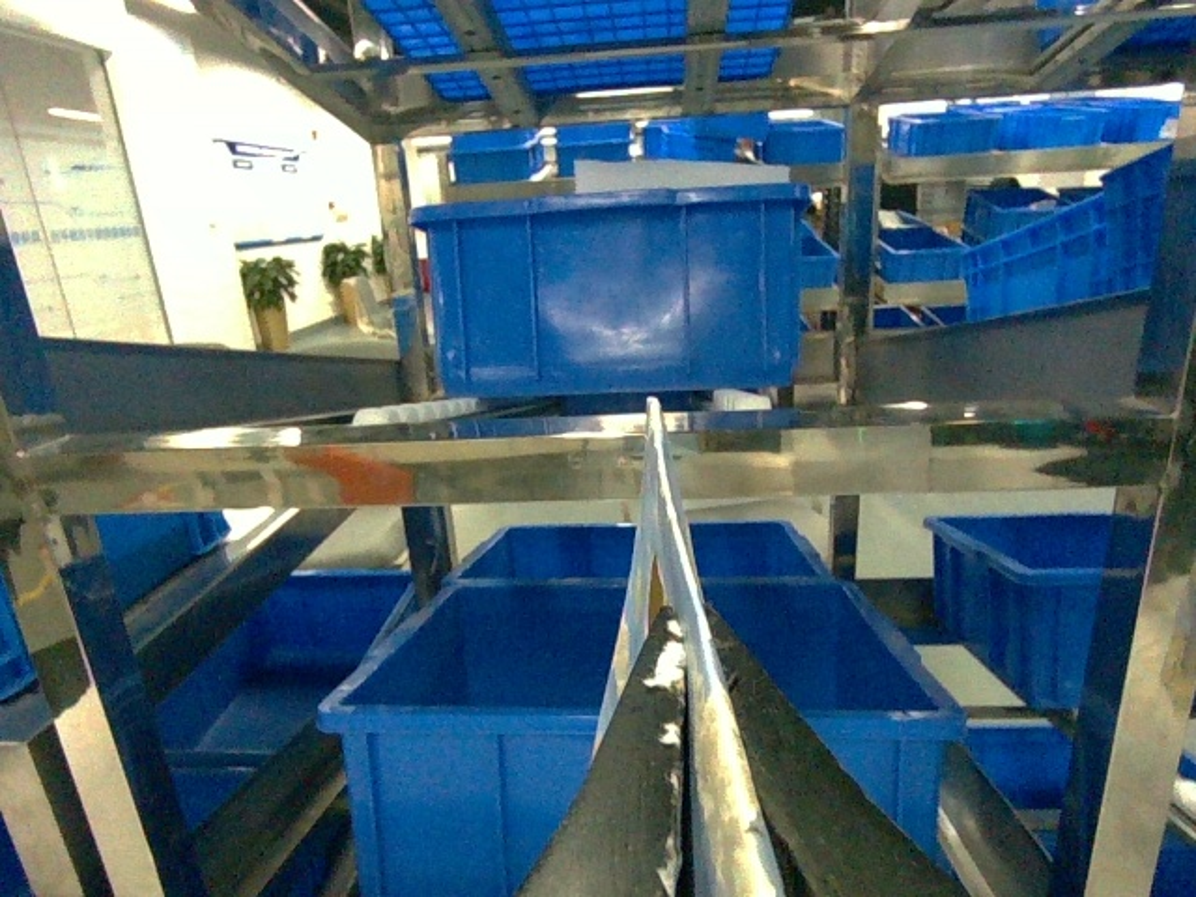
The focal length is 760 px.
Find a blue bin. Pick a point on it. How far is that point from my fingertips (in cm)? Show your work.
Where the fingertips would meet: at (682, 634), depth ≈ 10.0 cm
Blue bin: at (641, 290), depth ≈ 66.4 cm
Forward = object depth − fingertip depth = 66.4 − 10.0 = 56.4 cm
Right of the fingertips ≈ 1.3 cm
Down from the fingertips ≈ -17.5 cm
Straight-line distance = √(forward² + right² + down²) = √(56.4² + 1.3² + (-17.5)²) = 59.1 cm
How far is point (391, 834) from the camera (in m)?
0.56
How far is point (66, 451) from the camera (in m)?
0.41
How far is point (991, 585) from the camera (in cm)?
94.6
